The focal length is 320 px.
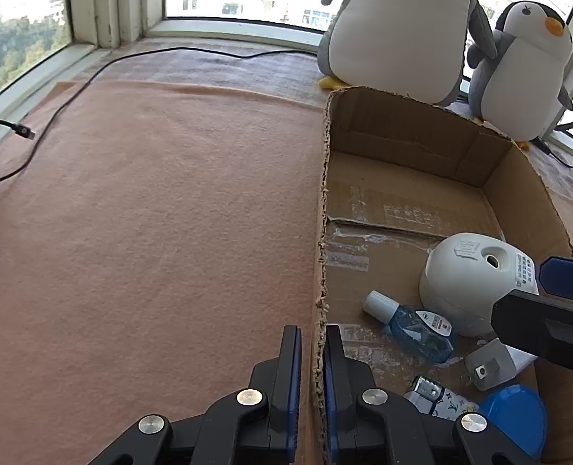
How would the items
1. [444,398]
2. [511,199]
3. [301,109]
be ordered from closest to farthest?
[444,398] → [511,199] → [301,109]

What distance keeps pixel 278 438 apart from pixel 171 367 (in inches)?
3.88

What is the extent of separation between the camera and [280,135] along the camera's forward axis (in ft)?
0.883

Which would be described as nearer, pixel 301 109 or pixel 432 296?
pixel 432 296

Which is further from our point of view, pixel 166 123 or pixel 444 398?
pixel 166 123

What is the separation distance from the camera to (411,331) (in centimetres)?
14.8

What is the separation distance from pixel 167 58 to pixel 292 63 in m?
0.170

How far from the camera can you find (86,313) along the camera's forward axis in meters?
0.152

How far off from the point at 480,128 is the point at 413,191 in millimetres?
83

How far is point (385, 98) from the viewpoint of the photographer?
0.724 feet

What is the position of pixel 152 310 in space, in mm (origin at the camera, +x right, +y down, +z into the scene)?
(-74, 41, 160)

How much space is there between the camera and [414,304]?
0.175 metres

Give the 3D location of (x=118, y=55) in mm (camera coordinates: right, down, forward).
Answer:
(-252, -264, 374)

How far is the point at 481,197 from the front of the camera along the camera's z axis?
24.9cm

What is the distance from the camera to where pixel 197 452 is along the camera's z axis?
5.5cm

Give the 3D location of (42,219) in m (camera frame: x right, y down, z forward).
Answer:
(-0.181, -0.013, 0.186)

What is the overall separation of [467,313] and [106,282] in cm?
20.3

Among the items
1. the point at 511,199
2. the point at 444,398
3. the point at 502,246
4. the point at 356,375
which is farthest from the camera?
the point at 511,199

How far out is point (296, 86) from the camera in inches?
13.38

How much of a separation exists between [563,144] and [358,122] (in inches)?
18.45

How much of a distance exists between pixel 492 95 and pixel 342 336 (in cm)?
36.9

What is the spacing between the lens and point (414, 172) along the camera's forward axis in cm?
25.5

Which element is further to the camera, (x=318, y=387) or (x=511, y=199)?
(x=511, y=199)
